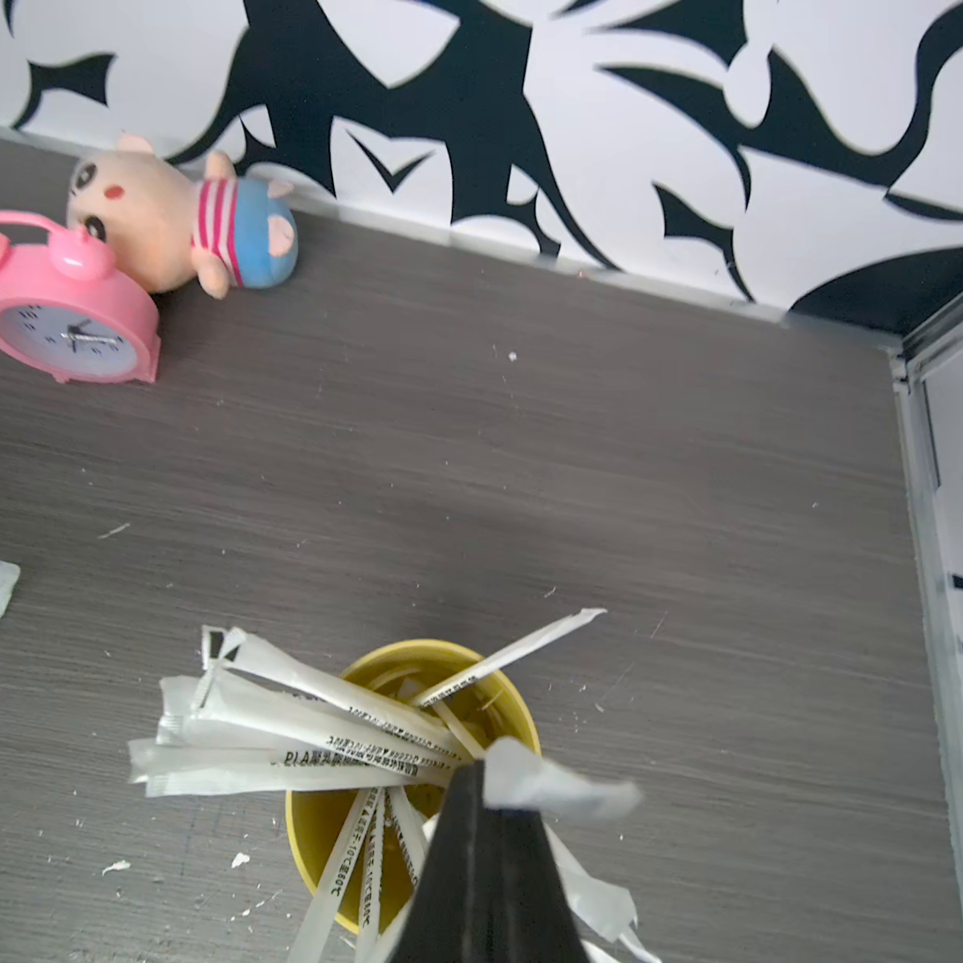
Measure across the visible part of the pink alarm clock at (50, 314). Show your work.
Physical size ≈ 11.8 cm
Endpoints: (50, 220), (50, 374)
Apparent size = 374 - 220 = 154 px
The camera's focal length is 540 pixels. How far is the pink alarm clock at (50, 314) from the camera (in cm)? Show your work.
Distance = focal length * physical size / apparent size = 540 * 11.8 / 154 = 41.4 cm
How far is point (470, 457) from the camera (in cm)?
46.8
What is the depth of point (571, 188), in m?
0.498
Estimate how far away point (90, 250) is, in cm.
36.3
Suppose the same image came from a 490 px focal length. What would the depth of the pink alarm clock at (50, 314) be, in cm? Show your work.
Distance = focal length * physical size / apparent size = 490 * 11.8 / 154 = 37.5 cm
